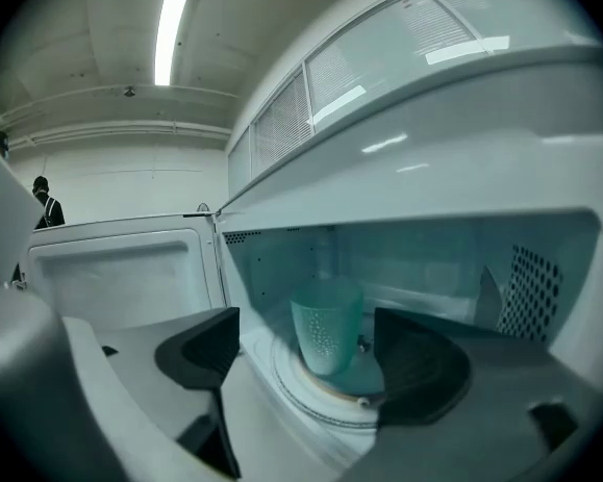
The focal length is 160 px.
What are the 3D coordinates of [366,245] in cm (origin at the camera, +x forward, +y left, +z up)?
(33.8, -14.5, -1.0)

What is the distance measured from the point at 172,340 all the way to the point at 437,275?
0.349m

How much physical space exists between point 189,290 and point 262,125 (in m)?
1.910

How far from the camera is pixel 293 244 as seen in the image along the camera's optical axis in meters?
0.318

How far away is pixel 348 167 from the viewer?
0.046m

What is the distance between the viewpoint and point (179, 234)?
18.8 cm

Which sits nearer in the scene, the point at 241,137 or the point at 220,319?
the point at 220,319

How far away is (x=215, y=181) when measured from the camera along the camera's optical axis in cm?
252.0

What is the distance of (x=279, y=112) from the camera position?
1238 mm

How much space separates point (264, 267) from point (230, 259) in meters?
0.066

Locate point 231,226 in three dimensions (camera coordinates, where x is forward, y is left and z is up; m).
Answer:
(0.169, 0.079, 0.016)

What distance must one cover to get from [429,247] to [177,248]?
1.343 ft

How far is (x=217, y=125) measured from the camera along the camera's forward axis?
2.236 meters

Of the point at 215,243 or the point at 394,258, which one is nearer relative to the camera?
the point at 215,243

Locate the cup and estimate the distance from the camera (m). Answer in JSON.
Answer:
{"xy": [327, 327], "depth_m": 0.133}

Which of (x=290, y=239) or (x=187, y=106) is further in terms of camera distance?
(x=187, y=106)

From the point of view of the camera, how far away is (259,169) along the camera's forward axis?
1.627 metres

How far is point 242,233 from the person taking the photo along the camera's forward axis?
23.9cm
